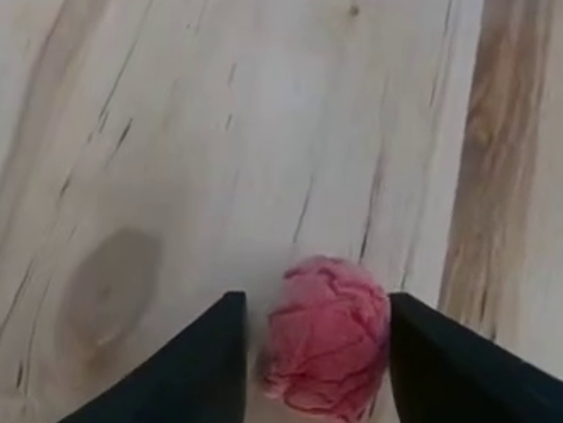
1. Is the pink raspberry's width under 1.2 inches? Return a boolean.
True
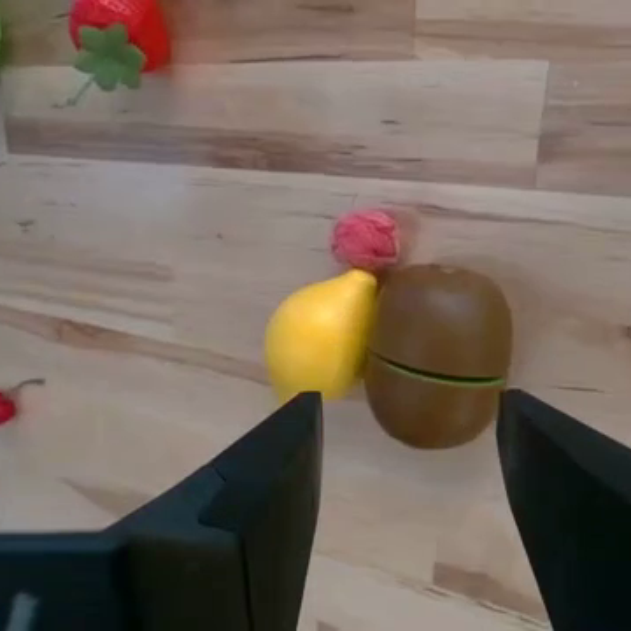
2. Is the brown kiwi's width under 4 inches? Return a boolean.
True
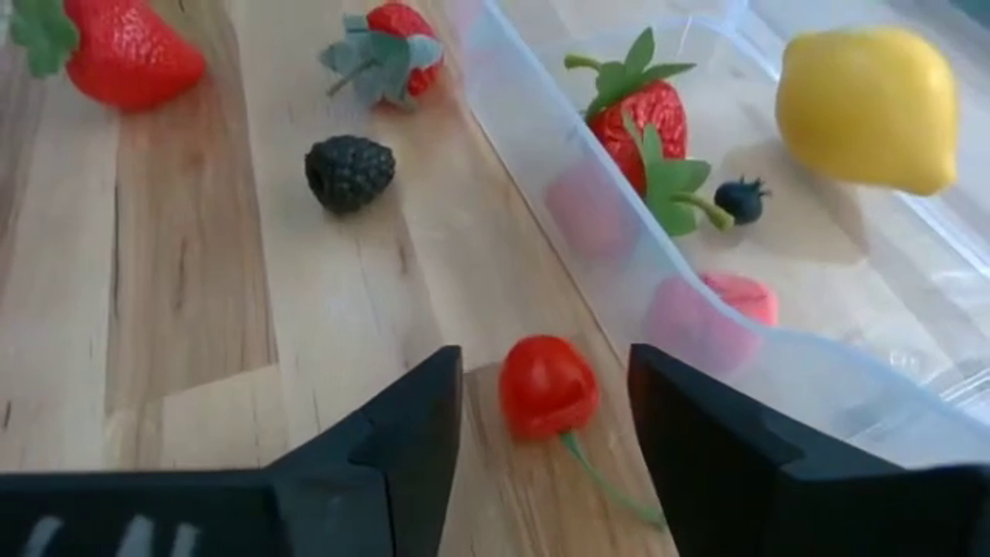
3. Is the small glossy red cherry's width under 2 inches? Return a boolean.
True
